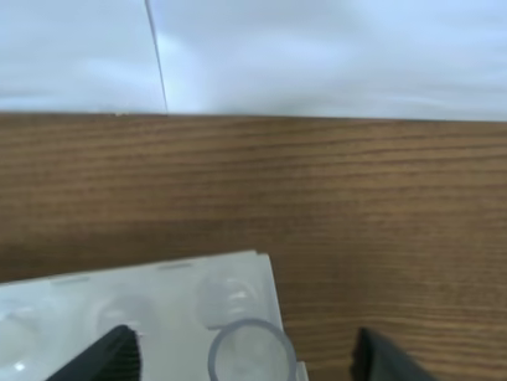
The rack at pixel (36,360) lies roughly 6.0 cm from the fingertips.
